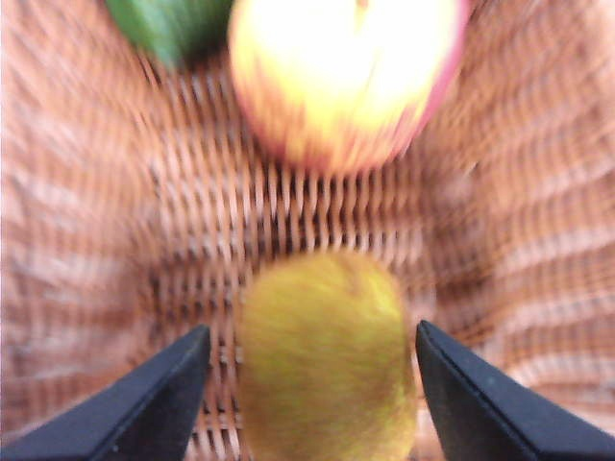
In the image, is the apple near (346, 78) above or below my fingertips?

above

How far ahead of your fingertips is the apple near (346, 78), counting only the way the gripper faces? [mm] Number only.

19

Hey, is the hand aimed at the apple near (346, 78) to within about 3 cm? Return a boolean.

false

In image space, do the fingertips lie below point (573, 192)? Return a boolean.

true

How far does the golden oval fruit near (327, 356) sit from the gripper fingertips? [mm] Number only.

8

